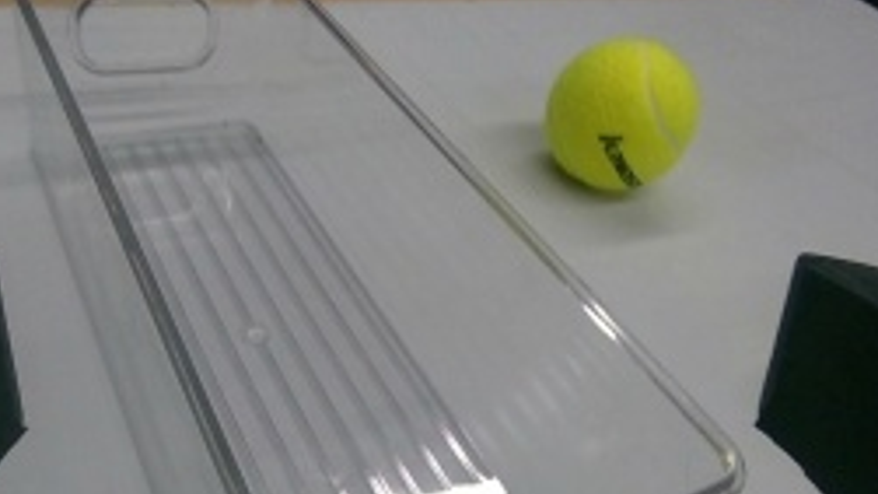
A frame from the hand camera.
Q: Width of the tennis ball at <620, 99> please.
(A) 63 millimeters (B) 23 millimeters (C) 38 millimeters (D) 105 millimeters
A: (A) 63 millimeters
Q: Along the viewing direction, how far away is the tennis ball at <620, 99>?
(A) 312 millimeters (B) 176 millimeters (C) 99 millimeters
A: (A) 312 millimeters
